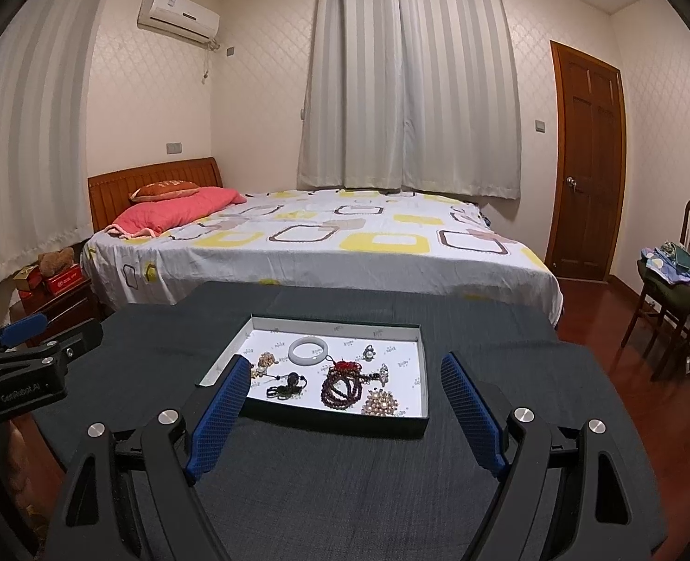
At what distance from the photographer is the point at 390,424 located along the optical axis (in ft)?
1.03

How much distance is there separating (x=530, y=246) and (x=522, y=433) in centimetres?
239.0

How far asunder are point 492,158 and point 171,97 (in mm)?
2462

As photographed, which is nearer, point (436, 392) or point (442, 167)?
point (436, 392)

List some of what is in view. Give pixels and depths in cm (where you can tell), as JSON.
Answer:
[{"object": "brooch", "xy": [380, 403], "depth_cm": 35.9}, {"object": "shallow tray", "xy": [418, 368]}, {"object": "dark tablecloth", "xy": [342, 492], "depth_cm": 24.8}]

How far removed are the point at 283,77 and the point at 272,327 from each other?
2190 millimetres

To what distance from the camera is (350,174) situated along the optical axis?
197.5cm

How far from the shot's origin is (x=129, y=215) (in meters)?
1.22

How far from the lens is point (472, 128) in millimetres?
1646

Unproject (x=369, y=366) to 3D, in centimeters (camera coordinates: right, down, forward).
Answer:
(3.9, 13.8, 44.4)

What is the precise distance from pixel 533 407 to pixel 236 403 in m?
0.41

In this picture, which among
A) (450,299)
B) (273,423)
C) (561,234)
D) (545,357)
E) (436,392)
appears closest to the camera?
(273,423)

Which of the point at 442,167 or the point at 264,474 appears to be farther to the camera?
the point at 442,167

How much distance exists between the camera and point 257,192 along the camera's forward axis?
2.27 meters

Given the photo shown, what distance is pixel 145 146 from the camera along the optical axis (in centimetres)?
148.2

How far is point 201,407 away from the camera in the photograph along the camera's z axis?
7.7cm

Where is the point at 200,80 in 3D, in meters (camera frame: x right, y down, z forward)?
(-1.258, -1.741, 1.790)

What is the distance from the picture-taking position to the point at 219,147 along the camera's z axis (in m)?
2.17
